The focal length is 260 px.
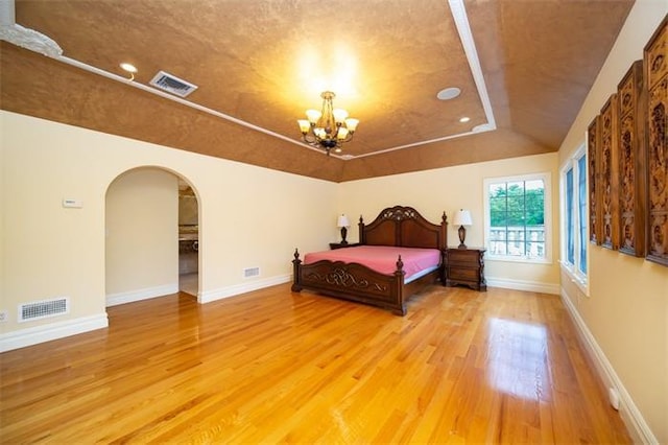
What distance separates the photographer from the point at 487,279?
198 inches

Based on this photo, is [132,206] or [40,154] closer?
[40,154]

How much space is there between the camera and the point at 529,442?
4.83 ft

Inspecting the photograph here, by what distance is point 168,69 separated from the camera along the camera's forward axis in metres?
2.49

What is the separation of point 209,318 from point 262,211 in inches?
88.3

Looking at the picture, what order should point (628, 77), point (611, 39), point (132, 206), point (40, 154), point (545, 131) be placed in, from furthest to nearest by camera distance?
point (132, 206), point (545, 131), point (40, 154), point (611, 39), point (628, 77)

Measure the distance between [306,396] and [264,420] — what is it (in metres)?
0.33

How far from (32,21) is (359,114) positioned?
9.96ft

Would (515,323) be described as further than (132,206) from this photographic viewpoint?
No

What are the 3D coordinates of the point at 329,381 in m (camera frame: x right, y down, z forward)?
(-0.04, 1.26, 2.07)

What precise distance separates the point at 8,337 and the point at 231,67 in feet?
11.5

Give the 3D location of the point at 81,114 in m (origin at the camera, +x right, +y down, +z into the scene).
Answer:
(-2.82, -1.21, 2.93)

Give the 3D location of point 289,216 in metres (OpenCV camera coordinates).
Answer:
(-0.97, -0.13, 5.73)

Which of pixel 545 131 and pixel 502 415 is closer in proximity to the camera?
pixel 502 415

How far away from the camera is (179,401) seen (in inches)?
72.9

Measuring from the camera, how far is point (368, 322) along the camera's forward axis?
3301mm

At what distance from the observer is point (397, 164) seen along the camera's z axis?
571 centimetres

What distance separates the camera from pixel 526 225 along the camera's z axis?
4.76 meters

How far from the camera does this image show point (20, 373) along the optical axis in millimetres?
2221

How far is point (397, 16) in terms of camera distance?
1.85m

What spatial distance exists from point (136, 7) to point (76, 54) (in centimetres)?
104

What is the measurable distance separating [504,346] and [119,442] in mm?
3140

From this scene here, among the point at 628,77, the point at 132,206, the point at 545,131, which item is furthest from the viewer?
the point at 132,206
